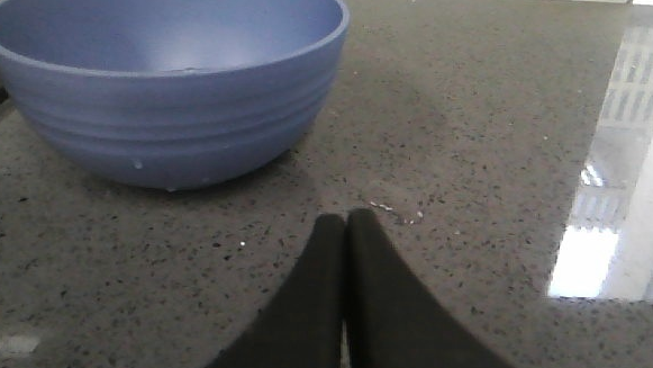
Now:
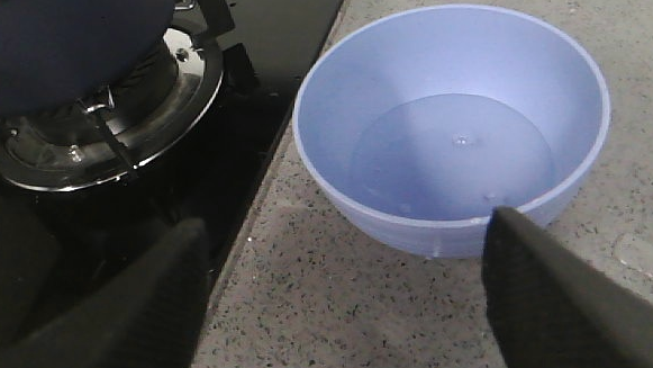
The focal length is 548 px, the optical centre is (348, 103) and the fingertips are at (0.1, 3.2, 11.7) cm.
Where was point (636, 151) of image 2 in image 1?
[387, 125]
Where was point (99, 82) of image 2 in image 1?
out of view
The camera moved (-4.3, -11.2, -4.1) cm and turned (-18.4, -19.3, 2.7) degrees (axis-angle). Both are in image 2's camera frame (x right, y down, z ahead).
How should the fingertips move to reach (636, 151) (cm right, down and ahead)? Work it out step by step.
In image 1: (387, 125)
Lens distortion: small
Without the rotation = (387, 125) rotated by (18.4, 19.3, -2.7) degrees = (589, -70)
Shift in y = -70 - 151 = -221 px
Pixels from centre = -70 - 103 = -173 px
Depth = (focal length · move down - pixels from centre · move ahead) / shift = (548 · (-11.2) - (-173) · (-4.1)) / (-221) = (-6137.6 - 709.3) / (-221) = -6846.9 / (-221) = 31.0 cm
Right of the camera ≈ 16.1 cm
Down from the camera ≈ 2.7 cm
From the fingertips = (right, down, depth) - fingertips = (16.1, 2.7, 31.0) - (0.1, 3.2, 11.7) = (16.0, -0.5, 19.3) cm
Between the fingers? no
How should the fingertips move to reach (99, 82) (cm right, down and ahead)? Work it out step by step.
In image 1: out of view, so can't triangulate
Depth ≈ 32.3 cm
Right of the camera ≈ -14.5 cm
Down from the camera ≈ -1.2 cm
From the fingertips = (right, down, depth) - fingertips = (-14.5, -1.2, 32.3) - (0.1, 3.2, 11.7) = (-14.6, -4.4, 20.6) cm
Between the fingers? no
